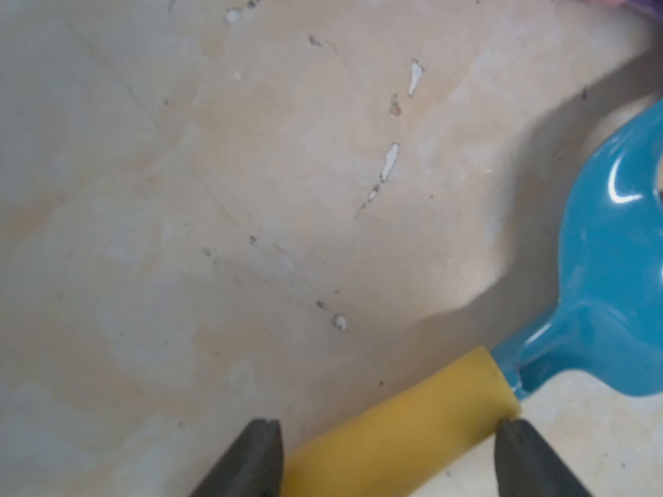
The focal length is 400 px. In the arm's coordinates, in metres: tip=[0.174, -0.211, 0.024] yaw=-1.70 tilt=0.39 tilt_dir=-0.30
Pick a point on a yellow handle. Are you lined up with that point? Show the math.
Yellow handle: at (357, 469)
Spot straight below the gripper: (377, 430)
Gap right in the image: about -0.005 m
Gap up in the image: about 0.000 m
Image right, in the arm's axes = (cos(yaw), sin(yaw)) = (cos(-1.70), sin(-1.70)) = (-0.129, -0.992)
Image up, in the arm's axes = (-sin(yaw), cos(yaw)) = (0.992, -0.129)
Move = gap right * image right + gap up * image up = -0.005 * (-0.129, -0.992) + 0.000 * (0.992, -0.129) = (0.001, 0.005) m
Target = tip + move = (0.174, -0.211) + (0.001, 0.005) = (0.175, -0.206) m
Distance to move = sqrt(0.001^2 + 0.005^2) = 0.005 m
Lined up (within 0.02 m)? 0.005 < 0.02, so yes
